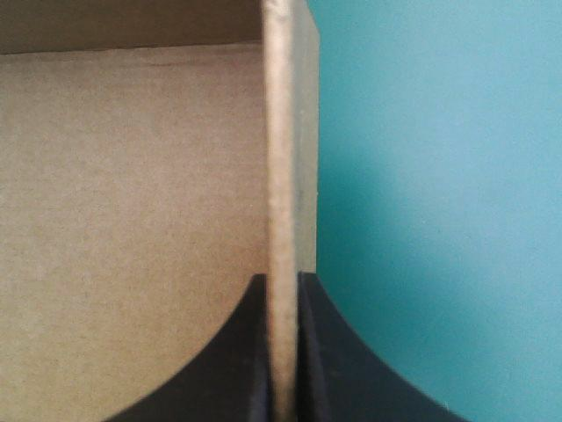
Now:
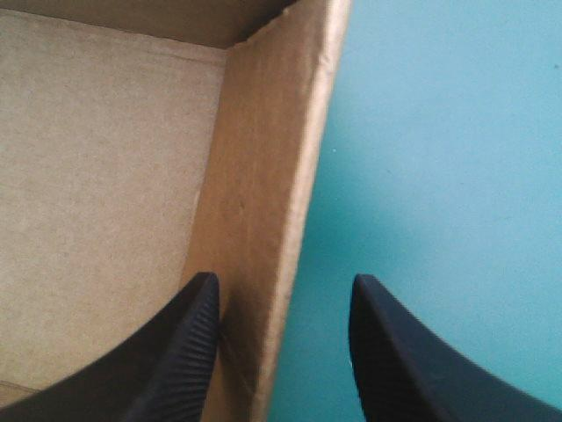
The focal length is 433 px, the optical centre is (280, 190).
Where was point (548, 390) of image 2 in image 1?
out of view
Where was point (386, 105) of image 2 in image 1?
[475, 189]
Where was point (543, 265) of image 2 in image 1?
out of view
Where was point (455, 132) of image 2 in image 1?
[536, 208]
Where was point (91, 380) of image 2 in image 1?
on the gripper
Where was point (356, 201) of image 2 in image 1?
[454, 265]
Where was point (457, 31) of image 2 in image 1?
[529, 132]
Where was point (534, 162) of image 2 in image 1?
out of view
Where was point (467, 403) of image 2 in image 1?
on the gripper
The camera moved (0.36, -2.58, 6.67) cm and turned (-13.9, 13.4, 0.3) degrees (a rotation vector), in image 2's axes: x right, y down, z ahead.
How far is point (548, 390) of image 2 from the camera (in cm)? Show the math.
Same point in image 1: out of view, so can't triangulate
Depth ≈ 19.2 cm
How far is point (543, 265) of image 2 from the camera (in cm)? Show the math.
Same point in image 1: out of view, so can't triangulate
Depth ≈ 18.8 cm
